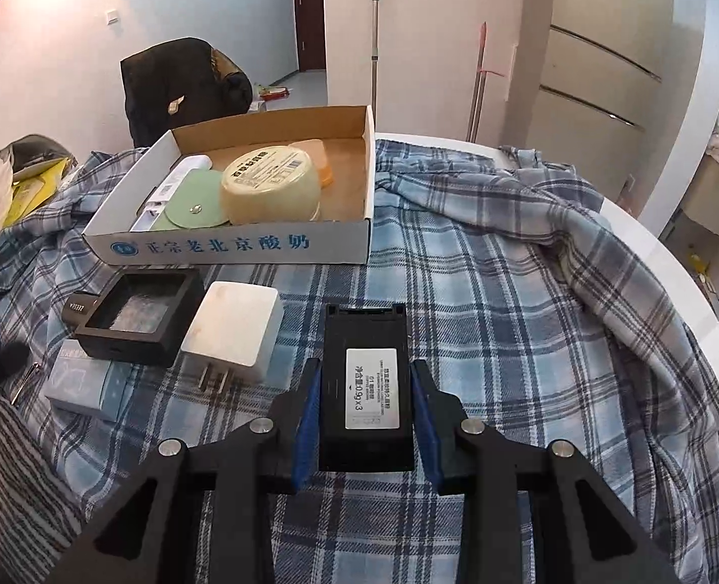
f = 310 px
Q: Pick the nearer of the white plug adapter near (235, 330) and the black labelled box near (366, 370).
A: the black labelled box
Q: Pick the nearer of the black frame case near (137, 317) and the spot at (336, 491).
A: the spot at (336, 491)
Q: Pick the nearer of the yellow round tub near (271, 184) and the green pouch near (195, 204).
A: the yellow round tub
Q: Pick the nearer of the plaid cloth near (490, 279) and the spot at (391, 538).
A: the spot at (391, 538)
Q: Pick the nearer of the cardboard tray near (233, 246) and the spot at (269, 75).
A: the cardboard tray near (233, 246)
